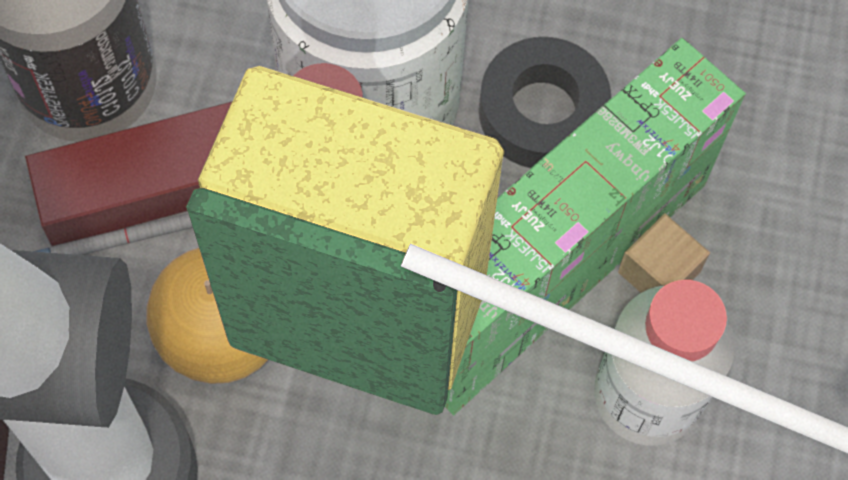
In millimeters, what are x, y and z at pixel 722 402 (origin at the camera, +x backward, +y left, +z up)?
(-713, -135, -73)

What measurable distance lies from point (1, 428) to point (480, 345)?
215 mm

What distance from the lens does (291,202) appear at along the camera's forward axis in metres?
0.351

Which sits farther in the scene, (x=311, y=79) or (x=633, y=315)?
(x=633, y=315)

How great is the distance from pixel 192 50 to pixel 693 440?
30.5 cm

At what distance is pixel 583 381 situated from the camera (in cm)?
71.6

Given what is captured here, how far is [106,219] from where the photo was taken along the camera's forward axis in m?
0.725

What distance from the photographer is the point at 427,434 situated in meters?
0.705

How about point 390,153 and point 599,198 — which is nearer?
point 390,153

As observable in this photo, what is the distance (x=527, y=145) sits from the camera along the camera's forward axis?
0.740m

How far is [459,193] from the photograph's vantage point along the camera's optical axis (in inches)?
13.86

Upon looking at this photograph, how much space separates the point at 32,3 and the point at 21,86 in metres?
0.072

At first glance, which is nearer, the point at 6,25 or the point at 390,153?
the point at 390,153

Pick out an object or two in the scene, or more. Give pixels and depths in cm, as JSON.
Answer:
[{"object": "cube", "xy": [663, 256], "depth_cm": 71.1}, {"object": "bottle", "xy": [678, 331], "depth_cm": 61.8}]

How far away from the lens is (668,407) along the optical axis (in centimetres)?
65.0

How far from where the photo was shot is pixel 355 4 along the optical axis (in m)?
0.641

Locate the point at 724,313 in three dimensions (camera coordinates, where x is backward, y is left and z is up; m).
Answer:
(-0.621, -0.118, -0.029)

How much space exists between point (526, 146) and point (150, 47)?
18.6 centimetres
